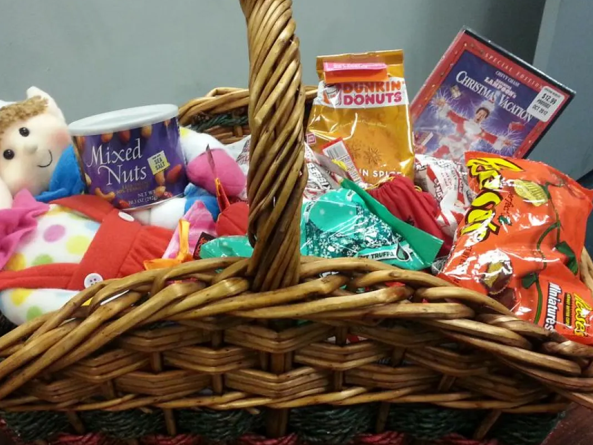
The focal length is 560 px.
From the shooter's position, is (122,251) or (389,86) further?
(389,86)

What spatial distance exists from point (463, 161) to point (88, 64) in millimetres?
778

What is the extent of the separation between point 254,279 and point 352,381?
0.39 ft

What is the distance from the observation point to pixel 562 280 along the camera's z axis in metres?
0.52

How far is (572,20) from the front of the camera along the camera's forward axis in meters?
1.55

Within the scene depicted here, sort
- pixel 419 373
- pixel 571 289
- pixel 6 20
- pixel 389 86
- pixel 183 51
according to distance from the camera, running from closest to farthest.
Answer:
pixel 419 373, pixel 571 289, pixel 389 86, pixel 6 20, pixel 183 51

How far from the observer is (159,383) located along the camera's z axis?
42 centimetres

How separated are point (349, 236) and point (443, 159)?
27 cm

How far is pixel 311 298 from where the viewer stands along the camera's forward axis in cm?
39

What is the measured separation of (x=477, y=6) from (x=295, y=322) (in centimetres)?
176

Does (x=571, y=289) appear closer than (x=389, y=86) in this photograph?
Yes

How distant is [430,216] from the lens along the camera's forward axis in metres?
0.61

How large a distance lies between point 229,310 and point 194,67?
3.30 feet

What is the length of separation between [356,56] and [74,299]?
506mm

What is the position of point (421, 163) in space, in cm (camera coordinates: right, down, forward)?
(15, -7, 71)

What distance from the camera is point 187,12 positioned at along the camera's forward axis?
3.95 feet

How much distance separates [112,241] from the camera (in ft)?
1.77

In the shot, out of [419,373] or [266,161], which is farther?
[419,373]

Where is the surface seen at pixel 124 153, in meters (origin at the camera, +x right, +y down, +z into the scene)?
(-0.18, -0.07, 0.57)

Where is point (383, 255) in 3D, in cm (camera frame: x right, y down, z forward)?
(8, 3, 53)

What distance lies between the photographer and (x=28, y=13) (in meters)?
0.99

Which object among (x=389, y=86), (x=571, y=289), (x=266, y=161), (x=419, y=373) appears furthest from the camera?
(x=389, y=86)

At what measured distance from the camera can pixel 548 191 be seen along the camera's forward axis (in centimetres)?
57
